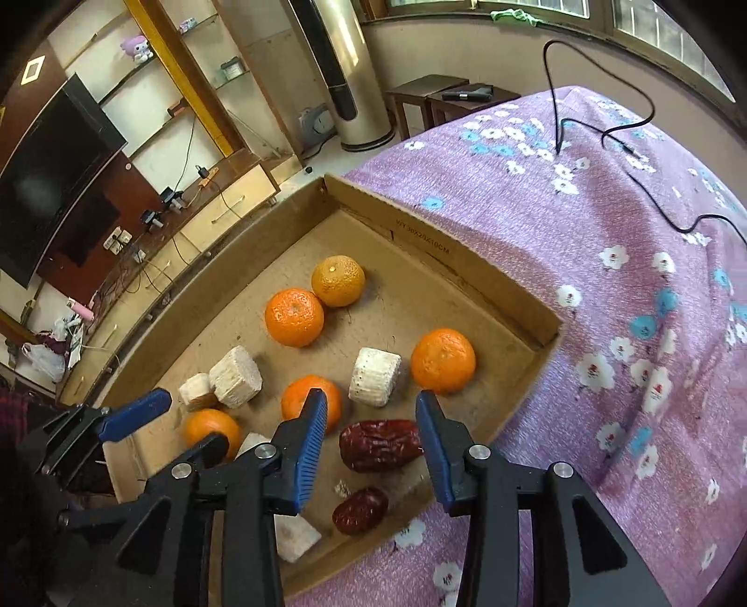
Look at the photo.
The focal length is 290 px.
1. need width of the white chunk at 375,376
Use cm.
2.1 centimetres.
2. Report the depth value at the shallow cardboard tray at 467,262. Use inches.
6.0 inches.
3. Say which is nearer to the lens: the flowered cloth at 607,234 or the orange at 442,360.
The orange.
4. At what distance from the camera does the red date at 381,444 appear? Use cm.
12.8 centimetres.
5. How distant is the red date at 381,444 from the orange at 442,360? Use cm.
5.0 centimetres.
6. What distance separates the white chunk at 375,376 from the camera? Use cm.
13.9 centimetres.
